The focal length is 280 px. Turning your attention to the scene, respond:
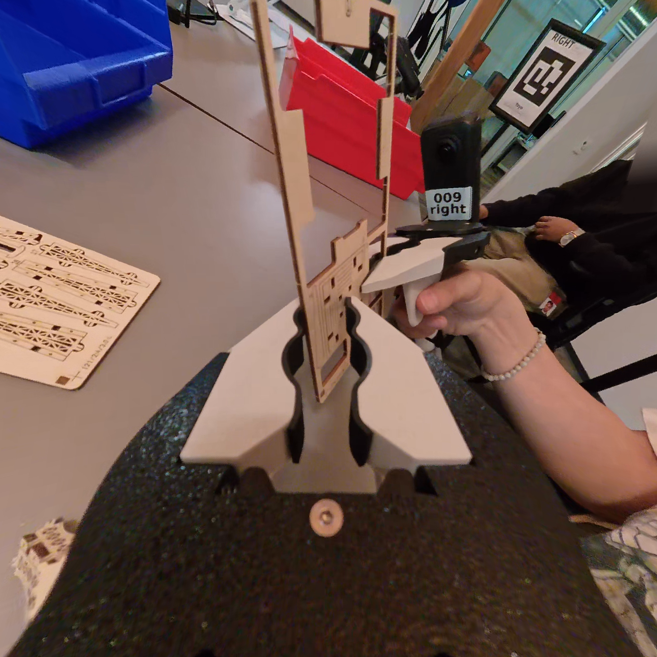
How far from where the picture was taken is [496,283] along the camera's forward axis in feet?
0.849

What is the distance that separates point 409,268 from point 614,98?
403.9cm

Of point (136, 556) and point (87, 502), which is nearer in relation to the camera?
point (136, 556)

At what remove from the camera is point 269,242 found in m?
0.282

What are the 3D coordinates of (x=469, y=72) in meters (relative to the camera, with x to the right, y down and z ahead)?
(2.341, -4.263, 4.582)

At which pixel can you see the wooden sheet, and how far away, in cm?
(291, 170), 9.4 cm

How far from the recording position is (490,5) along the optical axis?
2453 millimetres

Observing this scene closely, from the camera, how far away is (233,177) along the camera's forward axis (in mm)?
319

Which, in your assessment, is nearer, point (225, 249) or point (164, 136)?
point (225, 249)

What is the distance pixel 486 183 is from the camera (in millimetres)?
4503

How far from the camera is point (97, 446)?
13.7cm

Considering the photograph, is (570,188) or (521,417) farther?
(570,188)

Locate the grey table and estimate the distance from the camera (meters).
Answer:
(178, 213), 0.247 meters

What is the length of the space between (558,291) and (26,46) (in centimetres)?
127.4

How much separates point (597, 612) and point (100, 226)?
11.50 inches

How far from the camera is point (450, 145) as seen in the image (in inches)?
8.80

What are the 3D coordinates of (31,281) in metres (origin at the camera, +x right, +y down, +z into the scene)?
(-0.174, -0.027, 0.161)

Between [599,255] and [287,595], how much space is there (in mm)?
1055

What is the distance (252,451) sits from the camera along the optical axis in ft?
0.213
